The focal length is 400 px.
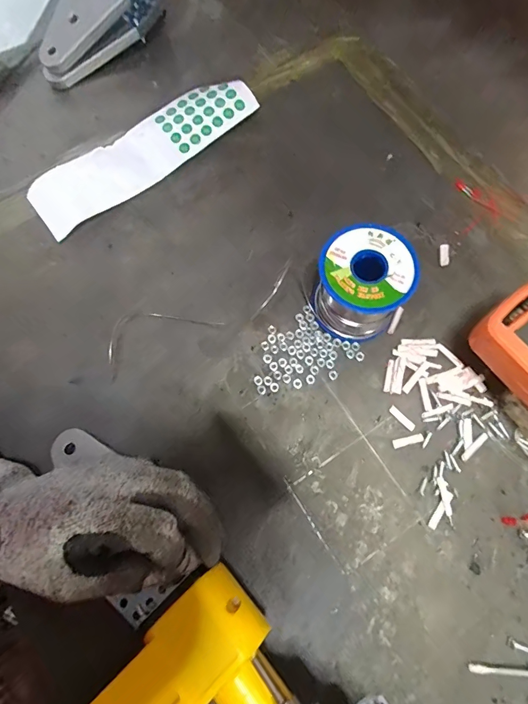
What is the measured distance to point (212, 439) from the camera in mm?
302

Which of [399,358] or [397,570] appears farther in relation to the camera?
[399,358]

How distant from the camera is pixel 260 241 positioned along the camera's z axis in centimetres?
34.7

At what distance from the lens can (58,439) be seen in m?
0.288

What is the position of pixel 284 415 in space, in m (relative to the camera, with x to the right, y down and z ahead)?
(0.016, 0.048, 0.303)

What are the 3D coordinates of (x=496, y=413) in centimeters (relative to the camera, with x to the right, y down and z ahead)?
(17.2, 4.6, 29.6)

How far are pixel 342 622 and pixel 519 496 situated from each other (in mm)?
151

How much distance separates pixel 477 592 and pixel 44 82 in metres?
0.590

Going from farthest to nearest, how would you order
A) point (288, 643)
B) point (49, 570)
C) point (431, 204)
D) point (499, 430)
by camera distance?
point (431, 204)
point (499, 430)
point (288, 643)
point (49, 570)

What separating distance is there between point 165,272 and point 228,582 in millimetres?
236

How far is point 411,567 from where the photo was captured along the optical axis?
27.2 cm

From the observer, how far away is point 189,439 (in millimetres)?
302

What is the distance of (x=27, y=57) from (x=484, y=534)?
1.945 feet

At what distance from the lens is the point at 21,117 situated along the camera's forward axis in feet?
1.325

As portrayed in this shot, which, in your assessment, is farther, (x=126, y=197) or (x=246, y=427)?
(x=126, y=197)

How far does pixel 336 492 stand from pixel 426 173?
0.936 ft

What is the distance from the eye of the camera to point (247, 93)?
0.369 m

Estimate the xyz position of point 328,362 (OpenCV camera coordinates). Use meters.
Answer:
(0.050, 0.009, 0.311)

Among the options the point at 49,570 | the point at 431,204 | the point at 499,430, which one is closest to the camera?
the point at 49,570

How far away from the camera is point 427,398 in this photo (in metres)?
0.300

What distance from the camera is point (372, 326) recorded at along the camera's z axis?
31.7cm

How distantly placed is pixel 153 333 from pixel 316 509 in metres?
0.184

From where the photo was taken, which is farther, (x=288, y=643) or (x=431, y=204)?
(x=431, y=204)
